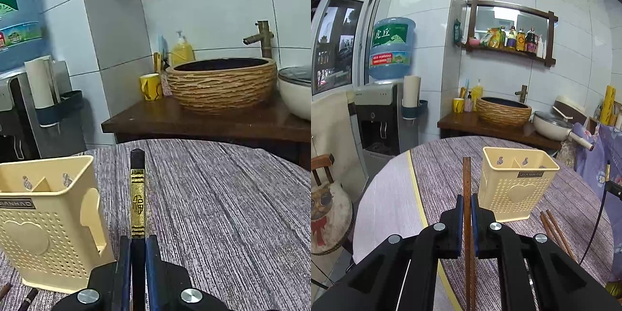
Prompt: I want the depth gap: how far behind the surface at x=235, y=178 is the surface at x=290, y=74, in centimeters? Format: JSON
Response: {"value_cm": 19.4}

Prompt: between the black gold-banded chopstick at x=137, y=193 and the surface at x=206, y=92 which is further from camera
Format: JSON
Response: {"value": "surface at x=206, y=92"}

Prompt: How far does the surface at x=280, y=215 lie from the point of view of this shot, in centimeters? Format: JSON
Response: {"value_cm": 36.0}

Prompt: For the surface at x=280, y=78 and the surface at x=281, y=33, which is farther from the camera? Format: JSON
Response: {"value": "surface at x=281, y=33"}

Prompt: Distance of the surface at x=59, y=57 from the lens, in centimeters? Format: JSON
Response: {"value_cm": 97.3}

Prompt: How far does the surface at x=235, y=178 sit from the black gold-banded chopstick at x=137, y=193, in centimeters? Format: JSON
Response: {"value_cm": 38.2}

